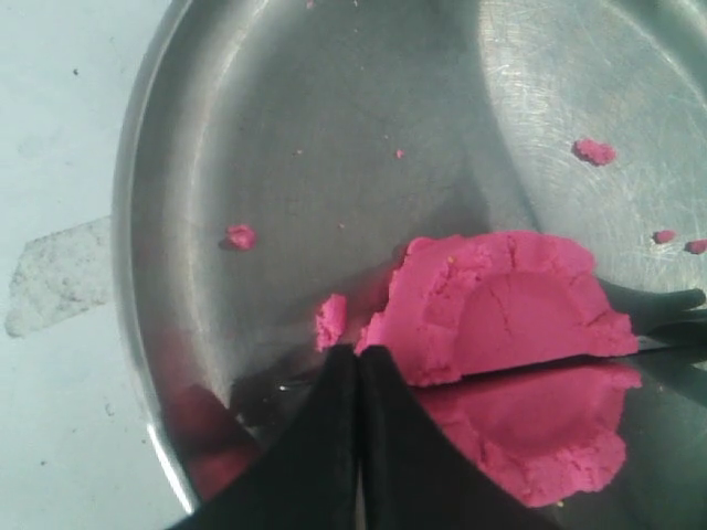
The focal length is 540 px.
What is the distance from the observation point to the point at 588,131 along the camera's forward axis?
19.7 centimetres

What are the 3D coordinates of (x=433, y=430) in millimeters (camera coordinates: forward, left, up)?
(83, -12, -29)

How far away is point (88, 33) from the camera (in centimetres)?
14.4

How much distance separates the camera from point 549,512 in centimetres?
15.9

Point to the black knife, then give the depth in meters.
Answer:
(533, 366), 0.141 meters

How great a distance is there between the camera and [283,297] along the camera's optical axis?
14.5 centimetres

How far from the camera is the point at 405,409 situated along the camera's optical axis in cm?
8.8

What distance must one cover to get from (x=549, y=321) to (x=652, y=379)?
0.071m

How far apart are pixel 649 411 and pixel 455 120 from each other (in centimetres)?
11.5

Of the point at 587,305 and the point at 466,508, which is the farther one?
the point at 587,305

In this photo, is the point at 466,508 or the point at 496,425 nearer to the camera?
the point at 466,508

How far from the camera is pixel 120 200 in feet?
0.419

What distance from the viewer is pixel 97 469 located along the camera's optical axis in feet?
0.404

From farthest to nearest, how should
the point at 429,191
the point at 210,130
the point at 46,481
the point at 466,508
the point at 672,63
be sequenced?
the point at 672,63 > the point at 429,191 > the point at 210,130 > the point at 46,481 > the point at 466,508

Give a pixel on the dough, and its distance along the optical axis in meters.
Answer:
(508, 315), 0.137 meters

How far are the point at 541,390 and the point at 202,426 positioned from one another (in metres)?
0.082

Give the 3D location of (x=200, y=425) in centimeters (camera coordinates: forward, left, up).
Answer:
(12.6, 3.5, -4.3)

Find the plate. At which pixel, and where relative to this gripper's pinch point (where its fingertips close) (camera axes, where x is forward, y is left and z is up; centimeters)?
[277, 145], offset (3.3, 2.3, 5.9)

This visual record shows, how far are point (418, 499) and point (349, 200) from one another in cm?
10.3

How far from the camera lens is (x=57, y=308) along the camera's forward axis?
0.419 feet
